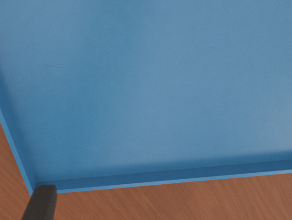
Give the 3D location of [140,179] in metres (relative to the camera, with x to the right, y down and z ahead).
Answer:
(-0.003, 0.043, 0.233)

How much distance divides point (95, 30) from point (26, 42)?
0.035 metres

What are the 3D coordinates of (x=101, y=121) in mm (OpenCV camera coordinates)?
(-25, 6, 213)

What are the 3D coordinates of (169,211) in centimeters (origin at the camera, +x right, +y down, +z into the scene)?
(1.7, 7.2, 26.4)

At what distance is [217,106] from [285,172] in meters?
0.063

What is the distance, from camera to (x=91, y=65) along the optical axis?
0.632 ft

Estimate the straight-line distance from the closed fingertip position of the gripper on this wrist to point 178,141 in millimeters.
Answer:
122

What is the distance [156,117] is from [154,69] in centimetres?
3.1

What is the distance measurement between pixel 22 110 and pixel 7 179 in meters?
0.060

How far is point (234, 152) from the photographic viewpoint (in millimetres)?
229

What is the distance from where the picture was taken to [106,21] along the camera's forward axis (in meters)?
0.179

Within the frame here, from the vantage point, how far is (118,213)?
264 millimetres

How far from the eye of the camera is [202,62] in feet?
0.634

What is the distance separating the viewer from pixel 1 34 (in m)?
0.181

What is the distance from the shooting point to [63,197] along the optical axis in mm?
253

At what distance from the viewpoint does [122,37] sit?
0.184 metres

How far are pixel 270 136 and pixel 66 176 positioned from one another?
0.129 m

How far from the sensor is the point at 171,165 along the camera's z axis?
0.769ft

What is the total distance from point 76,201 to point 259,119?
0.433ft
